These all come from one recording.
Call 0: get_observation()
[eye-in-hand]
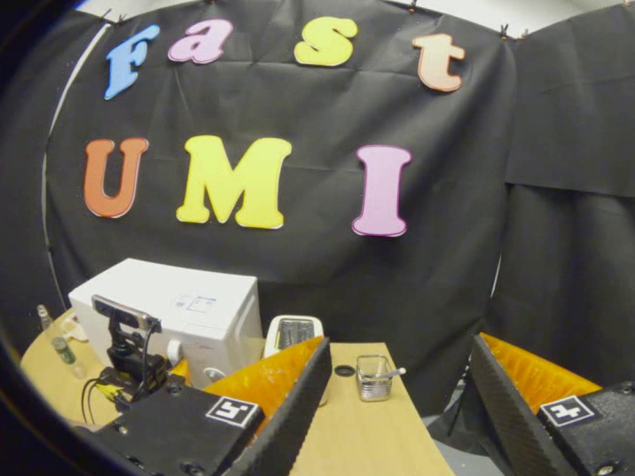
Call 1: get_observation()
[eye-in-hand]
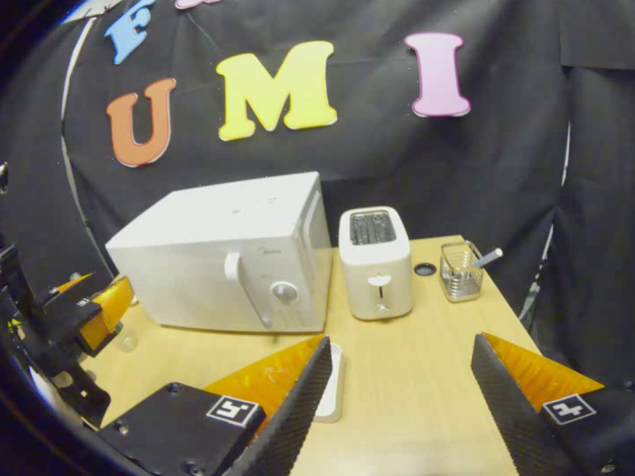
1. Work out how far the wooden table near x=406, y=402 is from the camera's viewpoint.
about 13.7 in
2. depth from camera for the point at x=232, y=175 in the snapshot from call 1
about 33.0 in
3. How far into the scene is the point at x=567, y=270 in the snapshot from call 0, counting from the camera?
about 19.2 in
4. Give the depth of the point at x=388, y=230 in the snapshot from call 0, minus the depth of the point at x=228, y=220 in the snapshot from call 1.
15.0 in
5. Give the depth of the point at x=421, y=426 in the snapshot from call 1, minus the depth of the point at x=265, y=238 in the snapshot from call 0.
-22.4 in
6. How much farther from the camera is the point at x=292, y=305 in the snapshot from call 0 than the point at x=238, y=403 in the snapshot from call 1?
32.4 in
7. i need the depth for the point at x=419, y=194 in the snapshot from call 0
about 32.6 in
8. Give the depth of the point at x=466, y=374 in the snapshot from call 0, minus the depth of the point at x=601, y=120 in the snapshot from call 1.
22.8 in
